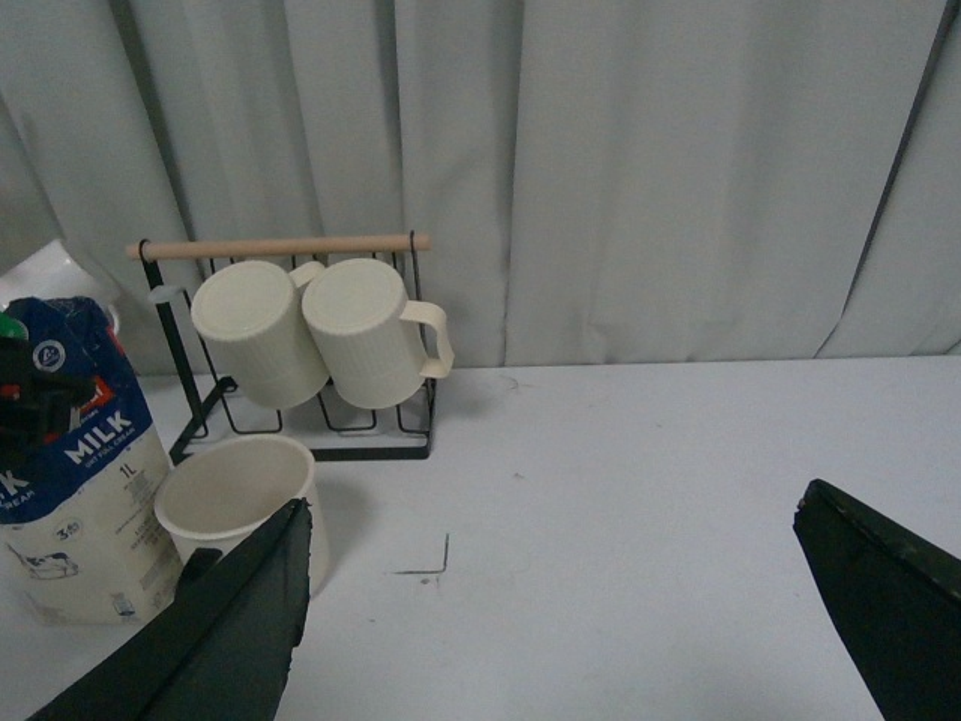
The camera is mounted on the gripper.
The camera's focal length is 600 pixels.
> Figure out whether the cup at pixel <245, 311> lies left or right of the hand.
Left.
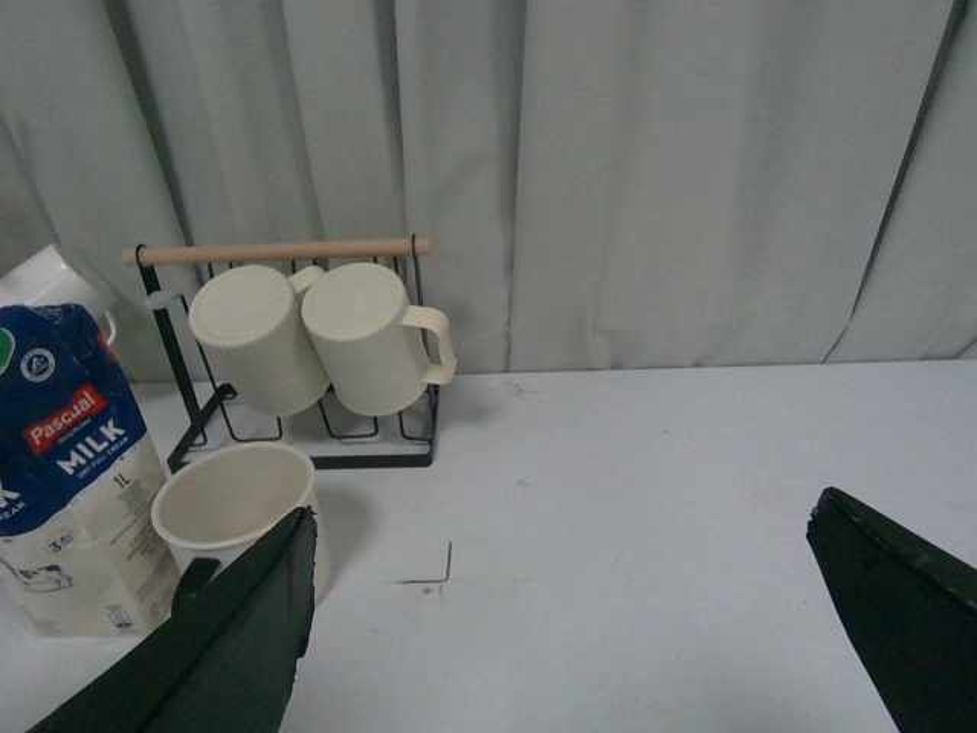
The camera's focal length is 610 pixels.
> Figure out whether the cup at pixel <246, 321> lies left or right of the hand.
Left.
